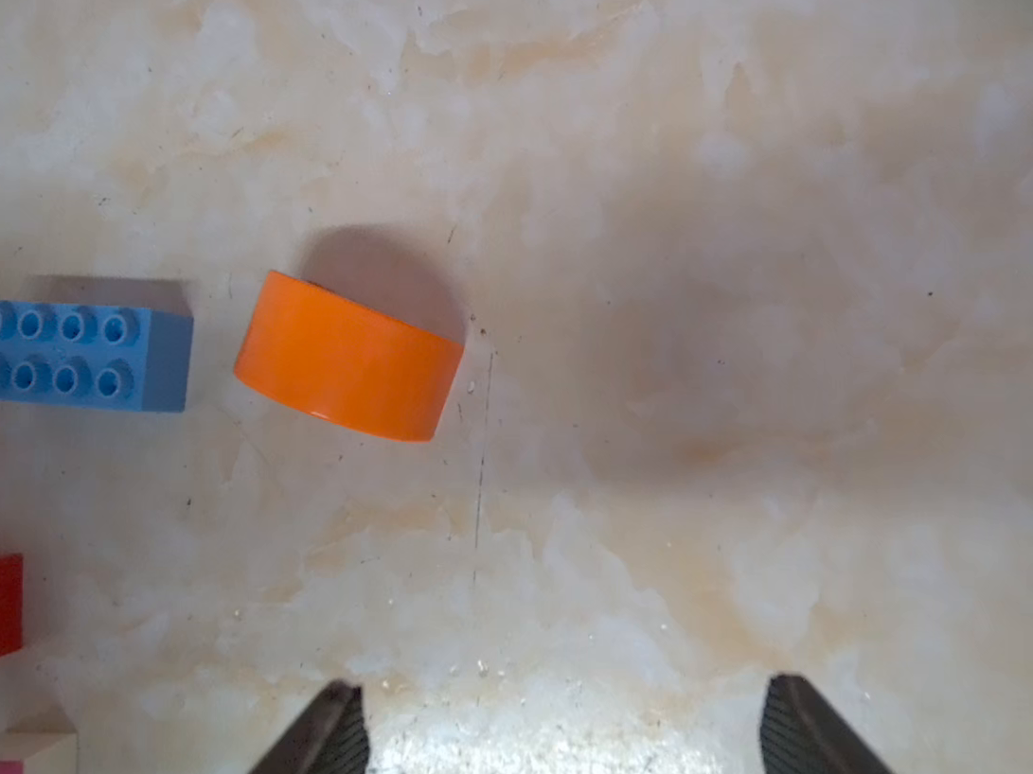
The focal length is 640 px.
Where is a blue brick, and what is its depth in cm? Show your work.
Position in the image: (61, 355)
Edges: (79, 407), (87, 306)
Apparent size = sqrt((87 - 79)**2 + (407 - 306)**2) = 101 px
True size ~ 3.2 cm
Distance = focal length * true size / apparent size = 640 * 3.2 / 101 = 20.3 cm
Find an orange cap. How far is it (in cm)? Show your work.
Position in the image: (364, 371)
Edges: (249, 325), (445, 401)
Apparent size = sqrt((445 - 249)**2 + (401 - 325)**2) = 210 px
True size ~ 6.1 cm
Distance = focal length * true size / apparent size = 640 * 6.1 / 210 = 18.6 cm
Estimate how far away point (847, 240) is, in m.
0.193
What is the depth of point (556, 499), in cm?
20.2
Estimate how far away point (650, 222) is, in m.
0.204
